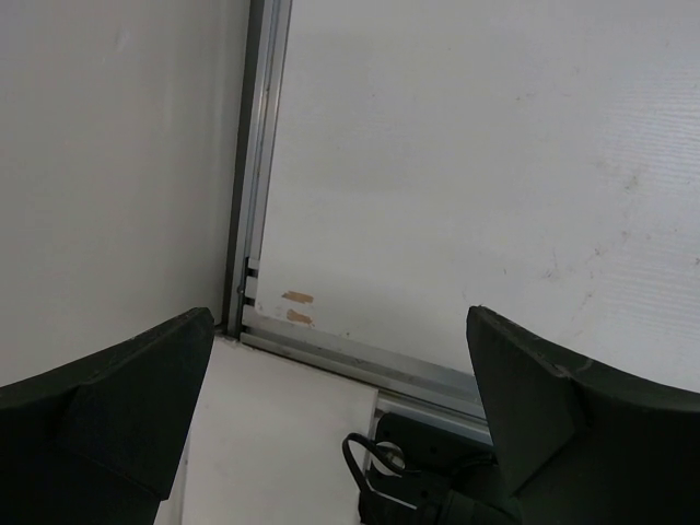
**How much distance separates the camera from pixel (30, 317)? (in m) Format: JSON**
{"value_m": 0.298}

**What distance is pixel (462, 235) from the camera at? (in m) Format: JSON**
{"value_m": 0.326}

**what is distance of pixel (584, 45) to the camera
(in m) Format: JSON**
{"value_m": 0.282}

